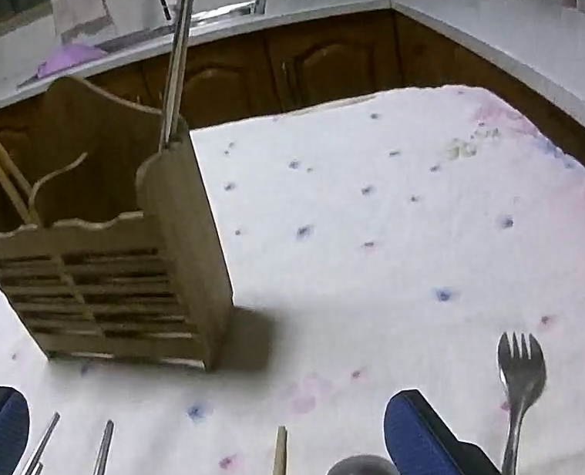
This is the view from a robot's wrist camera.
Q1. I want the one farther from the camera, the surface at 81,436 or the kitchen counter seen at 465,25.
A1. the kitchen counter seen at 465,25

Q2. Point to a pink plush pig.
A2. pink plush pig not visible

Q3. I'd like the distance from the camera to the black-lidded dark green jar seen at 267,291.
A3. not in frame

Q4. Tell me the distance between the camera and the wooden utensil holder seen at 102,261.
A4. 24.9cm

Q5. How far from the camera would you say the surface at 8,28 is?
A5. 159.0cm

